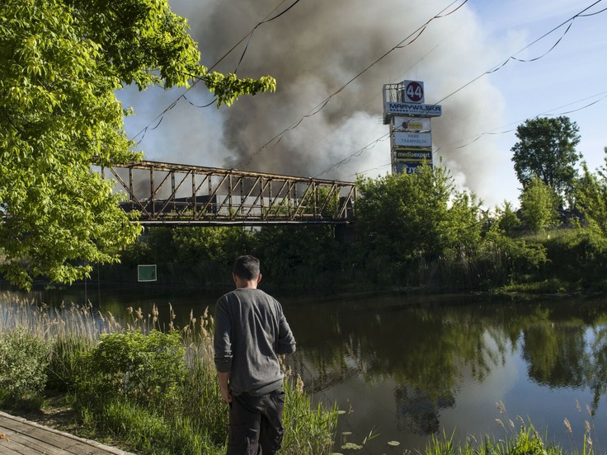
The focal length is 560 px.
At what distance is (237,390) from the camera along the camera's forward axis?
3.75 metres

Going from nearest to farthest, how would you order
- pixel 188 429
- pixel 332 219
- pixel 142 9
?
pixel 188 429 → pixel 142 9 → pixel 332 219

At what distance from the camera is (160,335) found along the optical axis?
23.3 feet

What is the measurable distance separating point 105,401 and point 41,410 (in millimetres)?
976

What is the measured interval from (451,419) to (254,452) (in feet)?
19.3

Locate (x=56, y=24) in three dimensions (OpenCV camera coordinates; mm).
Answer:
(-2271, -1869, 4981)

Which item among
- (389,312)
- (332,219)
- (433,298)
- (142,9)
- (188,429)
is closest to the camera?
(188,429)

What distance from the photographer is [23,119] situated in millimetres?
5130

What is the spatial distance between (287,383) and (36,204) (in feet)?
13.5

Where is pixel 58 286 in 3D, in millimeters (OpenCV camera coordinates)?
(-19640, 4724, 43576)

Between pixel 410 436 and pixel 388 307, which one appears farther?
pixel 388 307

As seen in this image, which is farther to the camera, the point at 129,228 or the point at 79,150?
the point at 129,228

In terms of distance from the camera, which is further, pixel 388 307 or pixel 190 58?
pixel 388 307

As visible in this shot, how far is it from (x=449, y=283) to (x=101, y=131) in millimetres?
25511

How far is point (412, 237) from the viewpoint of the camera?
3272 cm

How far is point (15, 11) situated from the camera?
184 inches

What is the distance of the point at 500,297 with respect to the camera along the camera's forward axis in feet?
81.9

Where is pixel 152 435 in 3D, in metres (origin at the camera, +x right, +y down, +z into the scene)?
(-1.63, 2.24, 5.94)

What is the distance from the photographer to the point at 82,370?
7401 mm

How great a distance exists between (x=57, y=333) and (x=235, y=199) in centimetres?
5457

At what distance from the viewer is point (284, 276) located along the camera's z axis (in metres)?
39.0

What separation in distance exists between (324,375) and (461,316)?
9.55 meters

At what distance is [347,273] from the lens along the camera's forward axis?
36.3 metres
